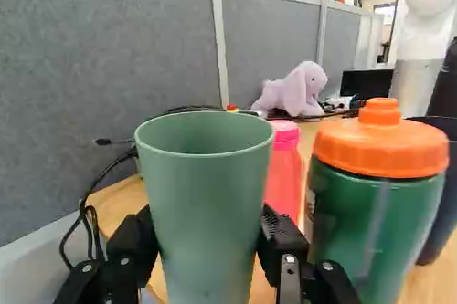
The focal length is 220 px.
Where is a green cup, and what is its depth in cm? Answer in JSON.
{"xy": [205, 202], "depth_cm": 10.5}
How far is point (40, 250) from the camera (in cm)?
46.8
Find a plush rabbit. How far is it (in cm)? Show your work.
Position in the image: (292, 90)
Endpoints: (261, 89), (323, 89)
Apparent span = 323 − 261 = 62 px
Physical span ≈ 21.9 cm
Distance from the camera = focal length × physical span / apparent span = 220 × 21.9 / 62 = 77.7 cm
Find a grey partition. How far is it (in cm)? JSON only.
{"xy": [55, 74], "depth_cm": 43.3}
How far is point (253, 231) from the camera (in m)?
0.128
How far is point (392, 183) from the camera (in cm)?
11.1
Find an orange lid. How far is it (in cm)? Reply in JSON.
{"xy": [381, 149], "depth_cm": 11.0}
